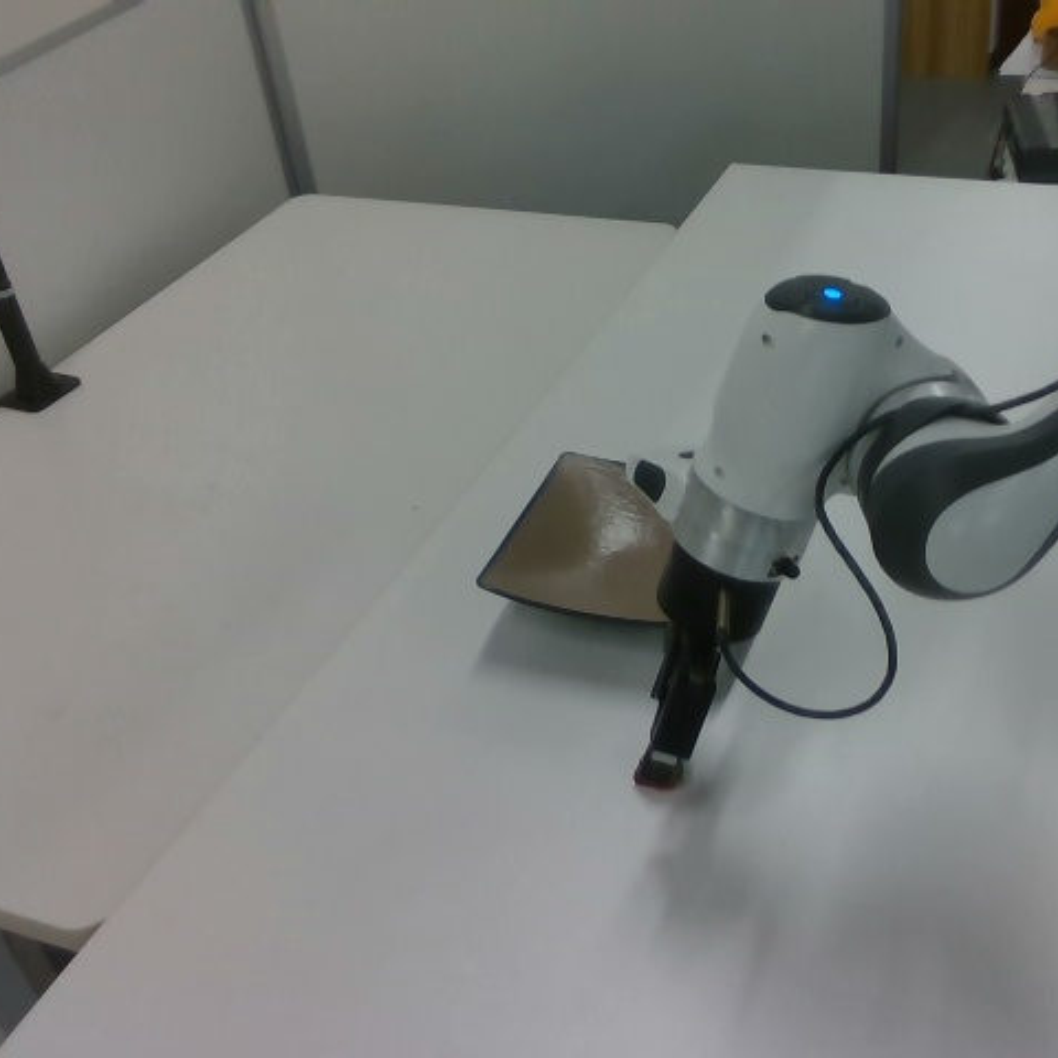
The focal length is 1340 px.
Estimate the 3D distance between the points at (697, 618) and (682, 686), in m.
0.044
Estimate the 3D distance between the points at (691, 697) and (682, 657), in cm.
3.3
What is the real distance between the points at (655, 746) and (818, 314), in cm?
29.3
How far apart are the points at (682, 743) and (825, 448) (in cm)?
21.7
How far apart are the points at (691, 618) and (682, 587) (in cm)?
2.0
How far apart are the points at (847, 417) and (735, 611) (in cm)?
14.8
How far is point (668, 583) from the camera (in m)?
0.858
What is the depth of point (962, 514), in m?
0.715
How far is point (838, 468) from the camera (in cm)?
81.5
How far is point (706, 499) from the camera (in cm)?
81.1
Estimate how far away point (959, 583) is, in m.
0.735
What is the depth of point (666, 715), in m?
0.845
